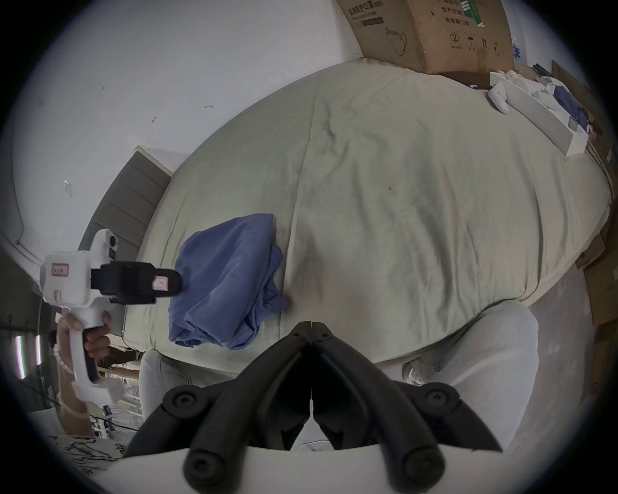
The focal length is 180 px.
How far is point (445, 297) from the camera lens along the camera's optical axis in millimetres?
139

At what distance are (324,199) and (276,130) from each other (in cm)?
33.2

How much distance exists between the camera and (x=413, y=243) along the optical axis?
0.173 m

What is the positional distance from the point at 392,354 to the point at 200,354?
0.938 ft

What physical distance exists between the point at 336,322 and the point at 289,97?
2.571 ft

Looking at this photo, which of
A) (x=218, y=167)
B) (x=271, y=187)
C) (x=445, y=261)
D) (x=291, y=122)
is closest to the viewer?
(x=445, y=261)

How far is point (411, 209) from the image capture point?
18.9 cm

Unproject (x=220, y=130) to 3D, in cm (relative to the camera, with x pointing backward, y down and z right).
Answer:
(-82.2, -66.1, -49.9)

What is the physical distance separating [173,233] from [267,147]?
385 mm

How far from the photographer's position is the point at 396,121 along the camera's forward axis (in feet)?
0.857

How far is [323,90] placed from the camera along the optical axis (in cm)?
46.6

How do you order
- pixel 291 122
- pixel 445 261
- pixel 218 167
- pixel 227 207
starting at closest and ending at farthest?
1. pixel 445 261
2. pixel 227 207
3. pixel 291 122
4. pixel 218 167

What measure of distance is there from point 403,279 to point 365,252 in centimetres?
5.0

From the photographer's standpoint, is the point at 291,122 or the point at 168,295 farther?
the point at 291,122

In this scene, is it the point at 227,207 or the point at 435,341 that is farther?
the point at 227,207

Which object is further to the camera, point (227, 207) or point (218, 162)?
point (218, 162)

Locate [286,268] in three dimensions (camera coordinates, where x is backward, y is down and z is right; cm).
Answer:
(-22.7, 2.6, -2.8)

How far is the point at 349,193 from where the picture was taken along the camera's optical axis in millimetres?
235

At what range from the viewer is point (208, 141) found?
0.837 metres

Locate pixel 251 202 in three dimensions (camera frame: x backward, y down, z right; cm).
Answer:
(-32.4, -8.4, -10.6)

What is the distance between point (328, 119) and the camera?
34.8 cm

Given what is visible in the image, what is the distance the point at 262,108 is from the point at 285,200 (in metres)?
0.670

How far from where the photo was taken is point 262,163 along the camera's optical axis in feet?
1.225
